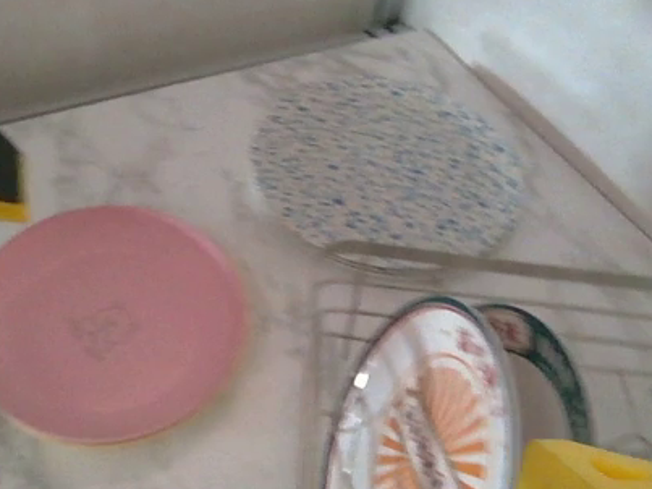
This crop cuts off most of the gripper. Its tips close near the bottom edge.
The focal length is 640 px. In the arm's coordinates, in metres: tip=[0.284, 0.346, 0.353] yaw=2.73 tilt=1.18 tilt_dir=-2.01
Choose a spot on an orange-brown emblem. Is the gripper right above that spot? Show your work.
Orange-brown emblem: at (421, 480)
Spot straight below the gripper: below the image
Offset right in the image ≈ 0.102 m
Offset up in the image ≈ 0.088 m
Image right, in the arm's axes = (cos(yaw), sin(yaw)) = (cos(2.73), sin(2.73)) = (-0.916, 0.400)
Image up, in the arm's axes = (-sin(yaw), cos(yaw)) = (-0.400, -0.916)
Move = offset right * image right + offset up * image up = 0.102 * (-0.916, 0.400) + 0.088 * (-0.400, -0.916) = (-0.129, -0.040) m
Target = tip + move = (0.284, 0.346) + (-0.129, -0.040) = (0.155, 0.306) m
Distance to move = sqrt((-0.129)^2 + (-0.040)^2) = 0.135 m
Lined up (within 0.02 m)? 0.135 >= 0.02, so no
